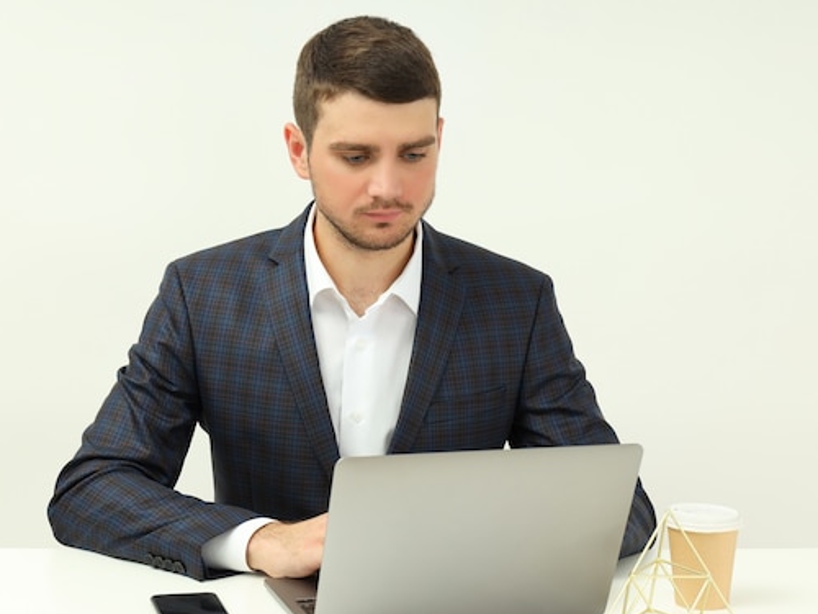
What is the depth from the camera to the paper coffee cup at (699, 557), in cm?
186.1
